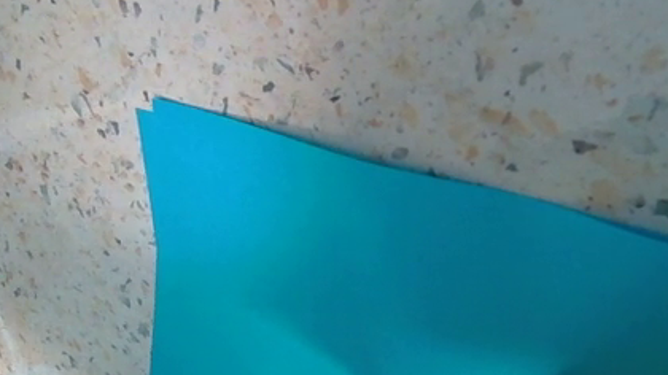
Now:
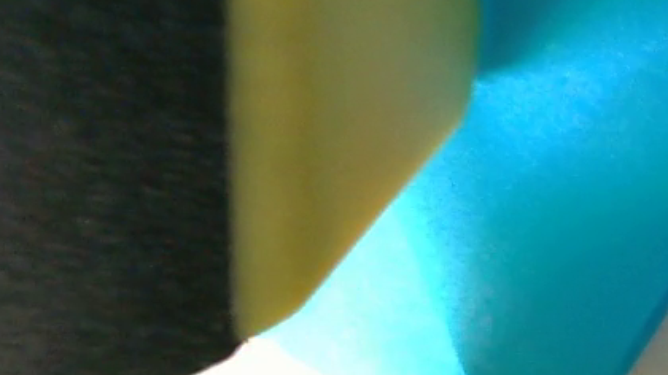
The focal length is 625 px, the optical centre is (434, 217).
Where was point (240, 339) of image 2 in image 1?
moved
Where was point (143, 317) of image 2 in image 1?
moved
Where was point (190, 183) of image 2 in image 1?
out of view
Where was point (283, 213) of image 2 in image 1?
out of view
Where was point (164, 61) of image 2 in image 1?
out of view
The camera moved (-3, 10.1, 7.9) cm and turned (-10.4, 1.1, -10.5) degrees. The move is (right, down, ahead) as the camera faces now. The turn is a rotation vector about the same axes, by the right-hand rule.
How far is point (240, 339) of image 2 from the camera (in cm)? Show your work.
Same point in image 1: it moved, so can't triangulate
Depth by eye ≈ 4.4 cm
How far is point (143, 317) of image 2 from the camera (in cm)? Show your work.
Same point in image 1: it moved, so can't triangulate
Depth by eye ≈ 4.1 cm
